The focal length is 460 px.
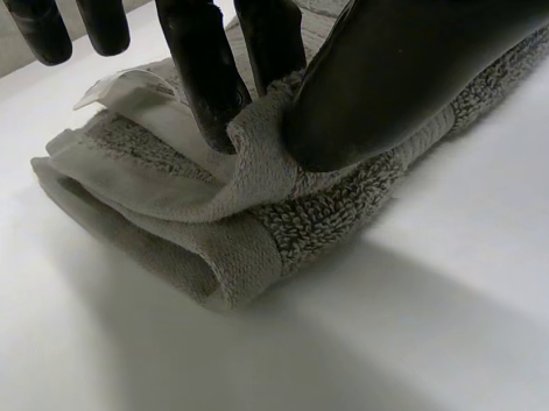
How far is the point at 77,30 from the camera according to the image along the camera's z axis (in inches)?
24.53

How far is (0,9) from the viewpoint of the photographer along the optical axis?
558 mm

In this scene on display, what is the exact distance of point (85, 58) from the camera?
503mm

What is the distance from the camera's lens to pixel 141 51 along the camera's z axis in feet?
1.509

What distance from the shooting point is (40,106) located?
408mm
